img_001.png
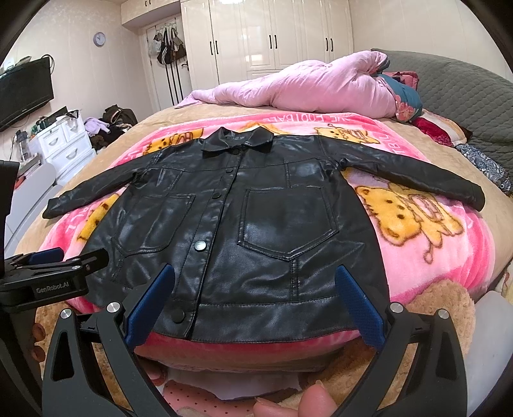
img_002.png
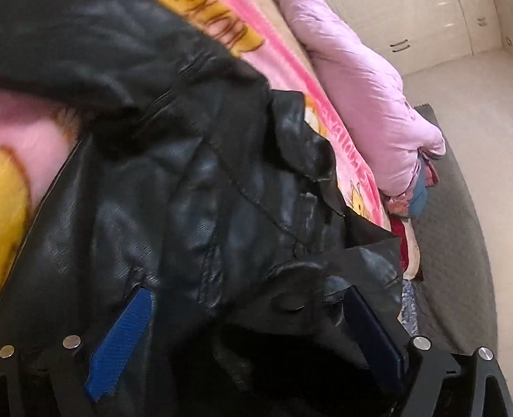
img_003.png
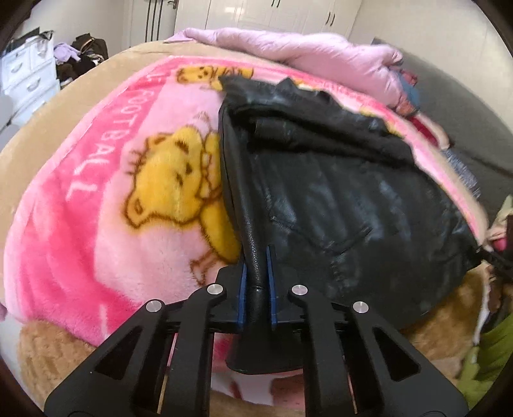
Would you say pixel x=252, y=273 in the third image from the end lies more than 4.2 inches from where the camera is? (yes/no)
Yes
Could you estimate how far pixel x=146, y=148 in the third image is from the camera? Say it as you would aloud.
Eight inches
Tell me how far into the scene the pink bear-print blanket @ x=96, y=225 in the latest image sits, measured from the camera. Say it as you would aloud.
Five inches
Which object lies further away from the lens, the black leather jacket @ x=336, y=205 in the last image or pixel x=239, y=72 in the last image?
Pixel x=239, y=72 in the last image
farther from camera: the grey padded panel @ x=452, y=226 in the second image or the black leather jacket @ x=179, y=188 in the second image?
The grey padded panel
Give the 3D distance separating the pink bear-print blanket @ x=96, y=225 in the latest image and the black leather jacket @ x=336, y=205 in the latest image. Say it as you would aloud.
Ten inches
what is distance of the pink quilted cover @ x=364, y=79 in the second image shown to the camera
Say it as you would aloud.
Twenty-eight inches
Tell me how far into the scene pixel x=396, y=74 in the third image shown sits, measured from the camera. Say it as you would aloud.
Thirty-two inches
